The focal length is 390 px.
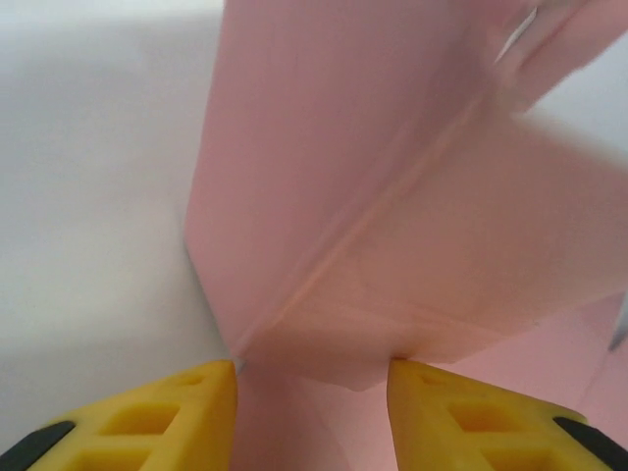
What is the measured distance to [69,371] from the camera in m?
0.100

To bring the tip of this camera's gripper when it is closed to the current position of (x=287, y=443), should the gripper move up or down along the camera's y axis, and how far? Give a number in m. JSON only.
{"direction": "down", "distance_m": 0.027}

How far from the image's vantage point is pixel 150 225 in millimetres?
125

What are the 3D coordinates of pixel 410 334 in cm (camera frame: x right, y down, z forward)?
(2.3, 2.2, 8.7)

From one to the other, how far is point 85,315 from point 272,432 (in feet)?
0.208

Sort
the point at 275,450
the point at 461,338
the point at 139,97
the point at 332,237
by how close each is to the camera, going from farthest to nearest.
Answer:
1. the point at 139,97
2. the point at 275,450
3. the point at 461,338
4. the point at 332,237

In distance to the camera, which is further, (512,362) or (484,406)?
(512,362)

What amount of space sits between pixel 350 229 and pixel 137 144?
10.5cm

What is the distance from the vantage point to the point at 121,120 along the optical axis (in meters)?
0.136

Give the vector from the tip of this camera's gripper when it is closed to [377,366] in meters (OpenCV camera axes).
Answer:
(0.016, 0.000, 0.009)

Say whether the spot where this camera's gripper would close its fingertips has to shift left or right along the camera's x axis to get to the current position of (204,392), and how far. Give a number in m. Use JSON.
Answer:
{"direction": "left", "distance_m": 0.022}

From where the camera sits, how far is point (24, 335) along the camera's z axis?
100 millimetres

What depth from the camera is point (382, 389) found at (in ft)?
0.436

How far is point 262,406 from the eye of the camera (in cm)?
11.5

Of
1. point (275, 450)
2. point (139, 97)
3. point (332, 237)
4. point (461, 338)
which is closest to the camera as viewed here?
point (332, 237)

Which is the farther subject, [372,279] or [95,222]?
[95,222]

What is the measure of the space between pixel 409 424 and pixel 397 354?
0.021 m

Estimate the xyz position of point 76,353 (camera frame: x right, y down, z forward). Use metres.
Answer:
(-0.063, 0.032, 0.103)

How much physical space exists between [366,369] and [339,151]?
67 millimetres

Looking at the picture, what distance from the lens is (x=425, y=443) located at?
0.220 feet

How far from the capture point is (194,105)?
0.496 feet

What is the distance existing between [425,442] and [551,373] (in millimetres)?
132

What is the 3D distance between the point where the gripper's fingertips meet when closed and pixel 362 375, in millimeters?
20

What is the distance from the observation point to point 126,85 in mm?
143

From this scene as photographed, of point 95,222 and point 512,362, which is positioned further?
point 512,362

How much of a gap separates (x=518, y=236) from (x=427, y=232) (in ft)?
0.049

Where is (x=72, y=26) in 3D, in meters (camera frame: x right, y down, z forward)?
(-0.090, -0.079, 0.144)
